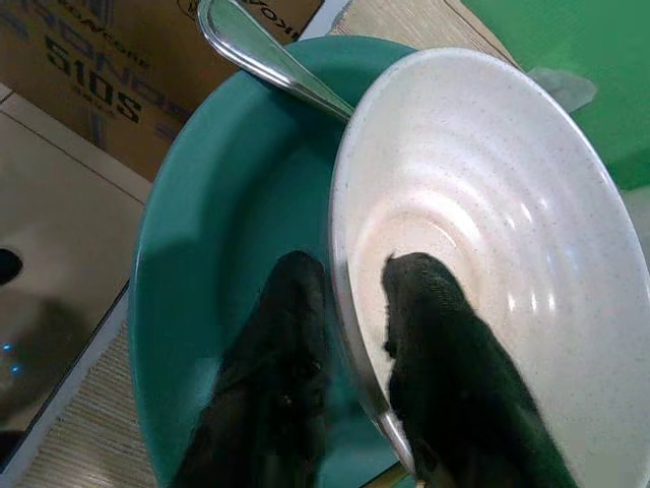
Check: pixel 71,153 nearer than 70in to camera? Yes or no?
yes

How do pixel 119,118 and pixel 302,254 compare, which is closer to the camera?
pixel 302,254

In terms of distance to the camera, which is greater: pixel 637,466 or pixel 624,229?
pixel 624,229

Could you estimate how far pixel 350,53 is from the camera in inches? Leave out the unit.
6.1

